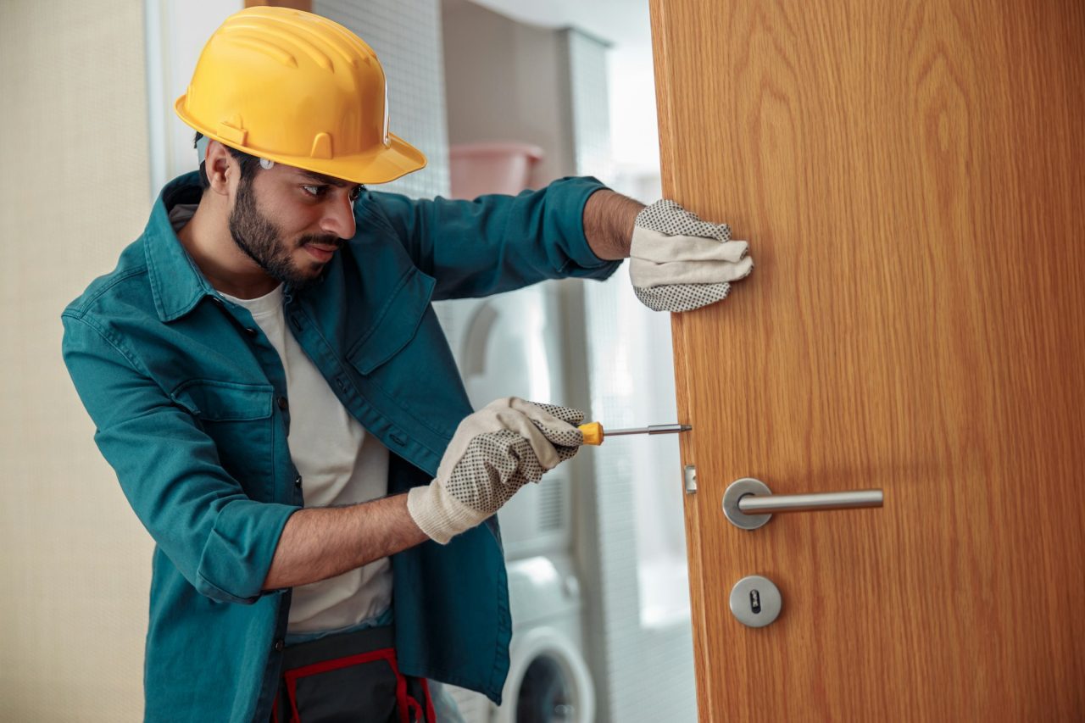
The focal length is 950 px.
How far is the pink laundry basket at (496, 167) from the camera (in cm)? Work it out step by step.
Edge pixels: (449, 161), (543, 158)
Actual size ~ 27.6 cm
Size in pixels = sqrt((543 - 449)**2 + (161 - 158)**2) = 94 px
Distance = focal length * actual size / size in pixels = 950 * 27.6 / 94 = 278.9 cm
